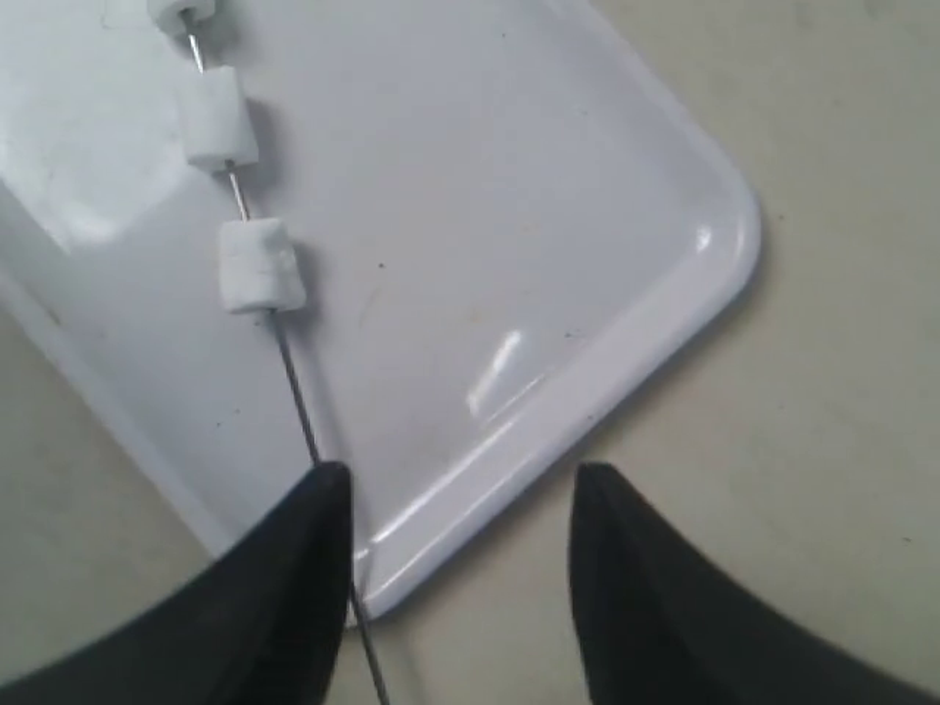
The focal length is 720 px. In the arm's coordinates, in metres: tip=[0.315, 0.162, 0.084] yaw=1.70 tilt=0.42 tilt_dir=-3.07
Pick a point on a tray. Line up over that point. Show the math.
Tray: at (514, 216)
Spot straight below the gripper: (451, 447)
Error right in the picture: about 0.020 m
Error up in the picture: about 0.073 m
Picture right, in the arm's axes = (cos(yaw), sin(yaw)) = (cos(1.70), sin(1.70)) = (-0.129, 0.992)
Picture up, in the arm's axes = (-sin(yaw), cos(yaw)) = (-0.992, -0.129)
Move = error right * picture right + error up * picture up = 0.020 * (-0.129, 0.992) + 0.073 * (-0.992, -0.129) = (-0.075, 0.010) m
New position = tip + move = (0.315, 0.162) + (-0.075, 0.010) = (0.240, 0.172) m
Length of the move = sqrt((-0.075)^2 + 0.010^2) = 0.076 m
Already lined up (within 0.02 m)? 0.076 >= 0.02, so no
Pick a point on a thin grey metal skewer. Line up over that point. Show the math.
Thin grey metal skewer: at (373, 667)
Spot straight below the gripper: (451, 447)
Error right in the picture: about -0.021 m
Error up in the picture: about -0.061 m
Picture right, in the arm's axes = (cos(yaw), sin(yaw)) = (cos(1.70), sin(1.70)) = (-0.129, 0.992)
Picture up, in the arm's axes = (-sin(yaw), cos(yaw)) = (-0.992, -0.129)
Move = error right * picture right + error up * picture up = -0.021 * (-0.129, 0.992) + (-0.061) * (-0.992, -0.129) = (0.063, -0.013) m
New position = tip + move = (0.315, 0.162) + (0.063, -0.013) = (0.378, 0.149) m
Length of the move = sqrt(0.063^2 + (-0.013)^2) = 0.064 m
Already lined up (within 0.02 m)? 0.064 >= 0.02, so no
